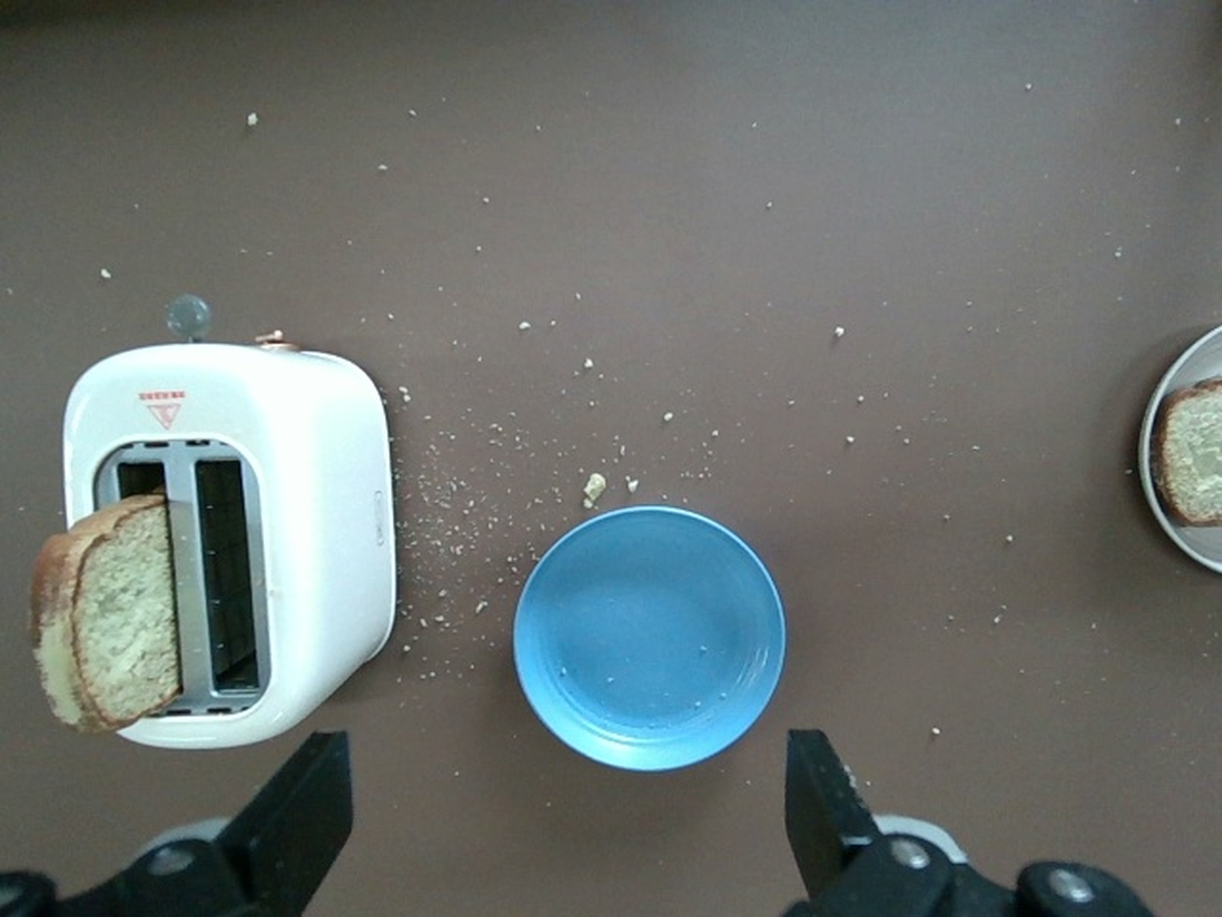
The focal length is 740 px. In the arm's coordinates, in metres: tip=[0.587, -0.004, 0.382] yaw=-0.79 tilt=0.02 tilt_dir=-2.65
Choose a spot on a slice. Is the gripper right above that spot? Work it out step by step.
Slice: pixel (104, 621)
Where the gripper would land: (607, 493)
Gap right in the picture ≈ -0.235 m
Gap up in the picture ≈ -0.027 m
Picture right, in the arm's axes = (cos(yaw), sin(yaw)) = (cos(-0.79), sin(-0.79)) = (0.704, -0.710)
Picture up, in the arm's axes = (-sin(yaw), cos(yaw)) = (0.710, 0.704)
Move = gap right × picture right + gap up × picture up = -0.235 × (0.704, -0.710) + (-0.027) × (0.710, 0.704) = (-0.185, 0.148) m
New position = tip + move = (0.587, -0.004) + (-0.185, 0.148) = (0.402, 0.144) m
Distance to move = √((-0.185)² + 0.148²) = 0.237 m
Lined up (within 0.02 m)? 0.237 ≥ 0.02, so no
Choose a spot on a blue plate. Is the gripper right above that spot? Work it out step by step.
Blue plate: pixel (652, 619)
Where the gripper would land: (607, 493)
Gap right in the picture ≈ 0.032 m
Gap up in the picture ≈ -0.095 m
Picture right, in the arm's axes = (cos(yaw), sin(yaw)) = (cos(-0.79), sin(-0.79)) = (0.704, -0.710)
Picture up, in the arm's axes = (-sin(yaw), cos(yaw)) = (0.710, 0.704)
Move = gap right × picture right + gap up × picture up = 0.032 × (0.704, -0.710) + (-0.095) × (0.710, 0.704) = (-0.045, -0.090) m
New position = tip + move = (0.587, -0.004) + (-0.045, -0.090) = (0.542, -0.094) m
Distance to move = √((-0.045)² + (-0.090)²) = 0.101 m
Lined up (within 0.02 m)? 0.101 ≥ 0.02, so no
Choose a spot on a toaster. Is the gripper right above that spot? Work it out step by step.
Toaster: pixel (264, 444)
Where the gripper would land: (607, 493)
Gap right in the picture ≈ -0.175 m
Gap up in the picture ≈ 0.054 m
Picture right, in the arm's axes = (cos(yaw), sin(yaw)) = (cos(-0.79), sin(-0.79)) = (0.704, -0.710)
Picture up, in the arm's axes = (-sin(yaw), cos(yaw)) = (0.710, 0.704)
Move = gap right × picture right + gap up × picture up = -0.175 × (0.704, -0.710) + 0.054 × (0.710, 0.704) = (-0.085, 0.162) m
New position = tip + move = (0.587, -0.004) + (-0.085, 0.162) = (0.502, 0.158) m
Distance to move = √((-0.085)² + 0.162²) = 0.183 m
Lined up (within 0.02 m)? 0.183 ≥ 0.02, so no
